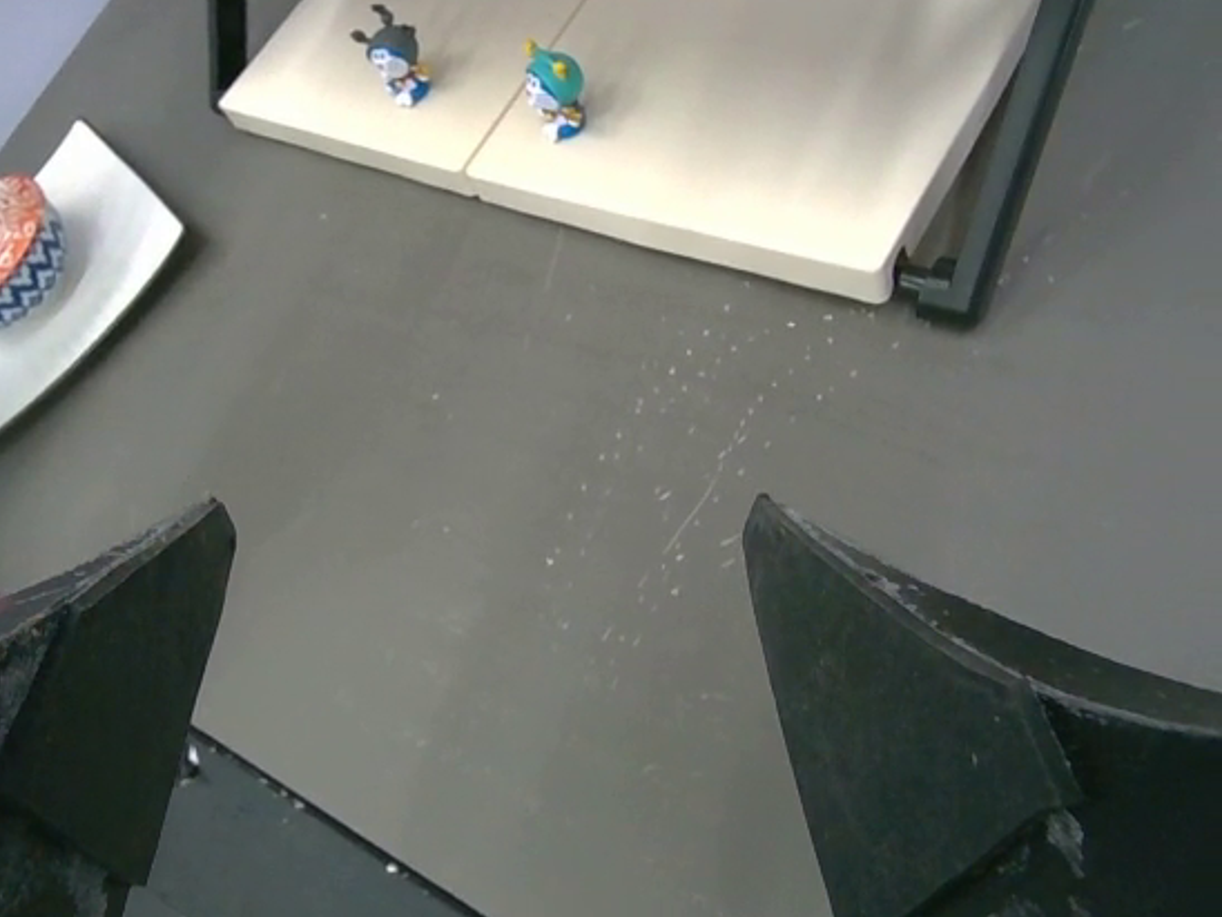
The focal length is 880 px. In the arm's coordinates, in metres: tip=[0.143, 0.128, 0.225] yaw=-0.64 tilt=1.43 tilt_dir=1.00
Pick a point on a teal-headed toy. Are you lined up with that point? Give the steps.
Teal-headed toy: at (556, 81)
Going straight down, the gripper lands at: (724, 740)
Offset right in the image: about -0.030 m
Offset up in the image: about 0.292 m
Image right, in the arm's axes = (cos(yaw), sin(yaw)) = (cos(-0.64), sin(-0.64)) = (0.802, -0.597)
Image up, in the arm's axes = (-sin(yaw), cos(yaw)) = (0.597, 0.802)
Move = offset right * image right + offset up * image up = -0.030 * (0.802, -0.597) + 0.292 * (0.597, 0.802) = (0.150, 0.252) m
Target = tip + move = (0.143, 0.128) + (0.150, 0.252) = (0.293, 0.380) m
Length of the move = sqrt(0.150^2 + 0.252^2) = 0.293 m
Lined up (within 0.02 m)? 0.293 >= 0.02, so no
